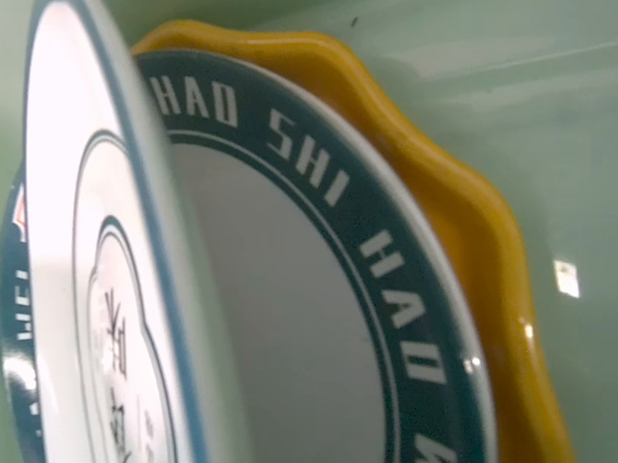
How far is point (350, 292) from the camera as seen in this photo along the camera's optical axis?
10.4 cm

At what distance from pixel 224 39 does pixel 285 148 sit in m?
0.033

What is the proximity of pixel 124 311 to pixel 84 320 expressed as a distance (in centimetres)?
4.1

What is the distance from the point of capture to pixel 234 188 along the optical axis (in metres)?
0.117

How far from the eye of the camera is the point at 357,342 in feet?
0.343

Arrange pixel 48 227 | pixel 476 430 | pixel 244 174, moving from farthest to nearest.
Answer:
pixel 48 227, pixel 244 174, pixel 476 430

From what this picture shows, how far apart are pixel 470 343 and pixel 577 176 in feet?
0.167

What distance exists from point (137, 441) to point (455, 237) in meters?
0.079

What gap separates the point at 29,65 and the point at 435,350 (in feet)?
0.377

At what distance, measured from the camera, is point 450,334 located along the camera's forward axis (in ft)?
0.303

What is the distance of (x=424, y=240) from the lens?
93 millimetres

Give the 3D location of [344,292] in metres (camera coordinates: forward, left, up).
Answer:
(0.105, -0.006, -0.012)

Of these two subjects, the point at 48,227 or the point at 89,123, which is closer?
the point at 89,123

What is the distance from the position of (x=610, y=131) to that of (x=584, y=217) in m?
0.017

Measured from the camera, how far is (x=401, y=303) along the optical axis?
97mm

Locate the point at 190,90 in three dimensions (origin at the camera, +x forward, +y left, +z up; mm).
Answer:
(117, 28, 32)

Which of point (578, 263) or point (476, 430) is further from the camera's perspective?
point (578, 263)

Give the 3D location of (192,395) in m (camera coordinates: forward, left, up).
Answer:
(0.067, 0.016, -0.021)

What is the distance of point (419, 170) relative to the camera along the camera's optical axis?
0.108 meters

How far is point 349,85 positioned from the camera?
11.2cm

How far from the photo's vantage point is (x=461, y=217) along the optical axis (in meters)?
0.106

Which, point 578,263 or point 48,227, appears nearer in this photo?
point 578,263

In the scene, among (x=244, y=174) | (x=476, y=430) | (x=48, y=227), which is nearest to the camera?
(x=476, y=430)
